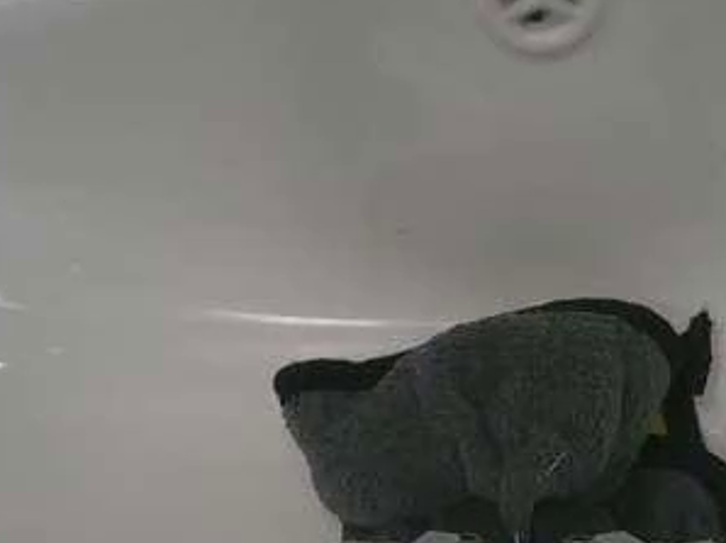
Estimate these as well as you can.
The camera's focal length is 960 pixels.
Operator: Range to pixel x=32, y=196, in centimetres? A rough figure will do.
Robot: 28 cm
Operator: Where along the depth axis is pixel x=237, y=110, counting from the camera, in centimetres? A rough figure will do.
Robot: 26 cm
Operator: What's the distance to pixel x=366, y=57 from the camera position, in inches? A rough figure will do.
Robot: 9 in
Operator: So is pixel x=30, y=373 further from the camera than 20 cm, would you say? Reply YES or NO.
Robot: YES
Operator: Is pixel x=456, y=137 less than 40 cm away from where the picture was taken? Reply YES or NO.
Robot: YES
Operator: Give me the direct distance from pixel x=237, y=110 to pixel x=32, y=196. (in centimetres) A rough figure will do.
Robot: 7 cm
